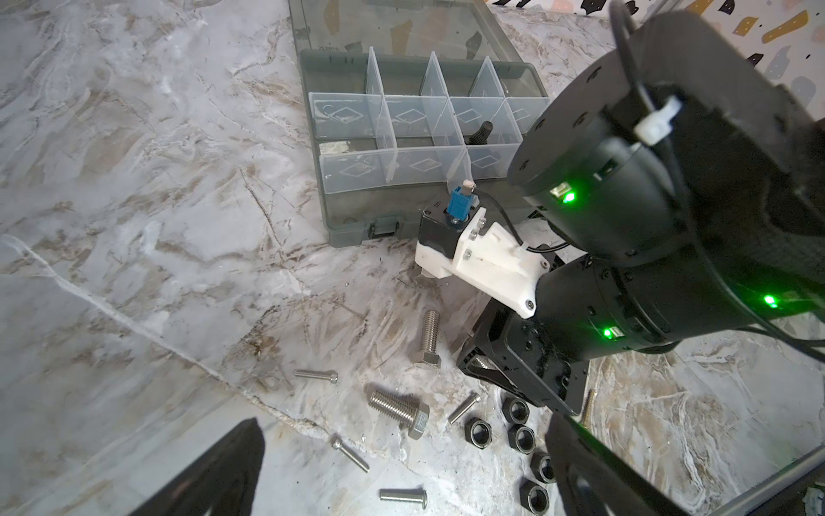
In a nearest-first ordering of the black bolt seen at (480, 133) and the screws seen at (400, 410) by distance from the camera, would placing the screws seen at (400, 410) first be wrong or correct?
Correct
With pixel rows counted downward from the top edge, which has the larger row number, the black nuts seen at (477, 432) or the black bolt seen at (480, 133)?
The black nuts
In a Cartesian frame with y pointing up over the image, would subtracting the y of the black nuts seen at (477, 432) from the y of the black bolt seen at (480, 133) give a negative or positive number?
Positive
